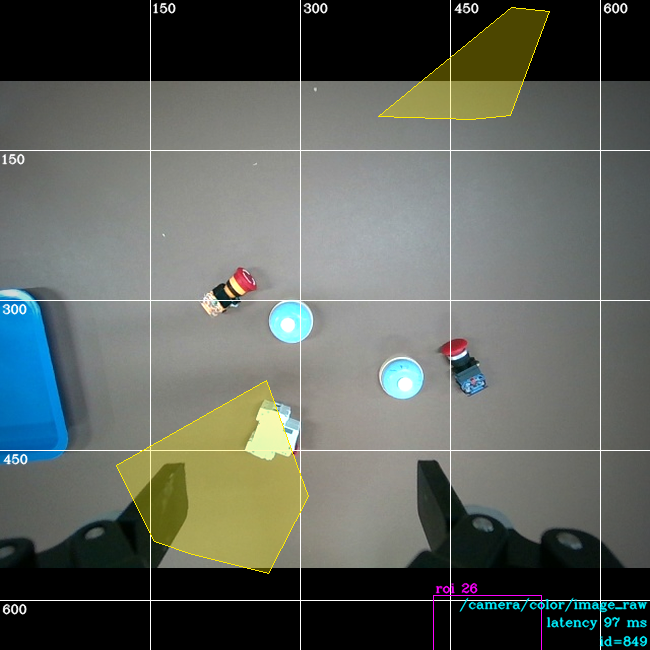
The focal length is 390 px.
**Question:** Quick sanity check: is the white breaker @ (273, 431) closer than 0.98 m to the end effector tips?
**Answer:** yes

